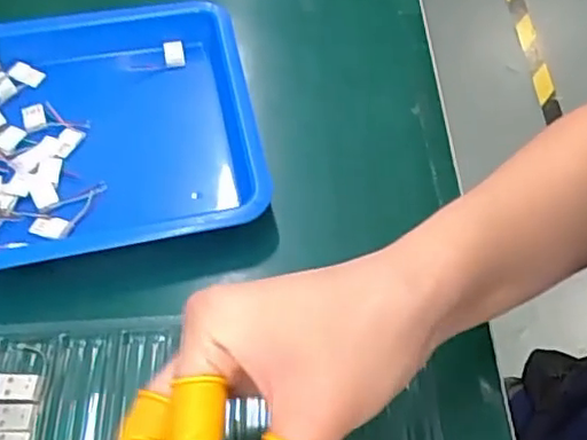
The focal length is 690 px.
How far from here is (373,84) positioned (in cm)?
44.4

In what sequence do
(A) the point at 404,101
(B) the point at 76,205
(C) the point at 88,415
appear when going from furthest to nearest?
1. (A) the point at 404,101
2. (B) the point at 76,205
3. (C) the point at 88,415

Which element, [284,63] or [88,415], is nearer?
[88,415]

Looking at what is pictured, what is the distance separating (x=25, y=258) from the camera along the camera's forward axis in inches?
13.85

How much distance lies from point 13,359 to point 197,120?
0.552 ft

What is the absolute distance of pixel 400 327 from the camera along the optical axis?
0.231 meters

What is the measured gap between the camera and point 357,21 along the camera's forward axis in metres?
0.473

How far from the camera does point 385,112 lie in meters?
0.426

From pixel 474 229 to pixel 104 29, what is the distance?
28.5cm

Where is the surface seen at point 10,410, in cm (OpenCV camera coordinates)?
(-12.5, 8.5, 32.6)

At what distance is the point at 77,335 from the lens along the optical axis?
349mm

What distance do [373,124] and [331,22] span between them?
0.095m

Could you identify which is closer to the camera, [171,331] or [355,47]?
[171,331]

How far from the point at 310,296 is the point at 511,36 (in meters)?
1.524

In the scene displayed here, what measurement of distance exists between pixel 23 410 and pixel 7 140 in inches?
6.35

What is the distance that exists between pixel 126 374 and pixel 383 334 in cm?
15.6

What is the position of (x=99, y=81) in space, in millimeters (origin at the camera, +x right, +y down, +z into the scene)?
(-120, -87, 441)

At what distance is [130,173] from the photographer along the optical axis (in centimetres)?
40.1

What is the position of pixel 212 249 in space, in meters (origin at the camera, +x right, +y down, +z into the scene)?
(-0.041, 0.015, 0.363)

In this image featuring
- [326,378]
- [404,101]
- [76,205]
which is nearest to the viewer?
[326,378]

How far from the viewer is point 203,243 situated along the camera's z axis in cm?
36.2

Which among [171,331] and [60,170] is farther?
[60,170]

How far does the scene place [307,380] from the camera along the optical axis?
0.226 m
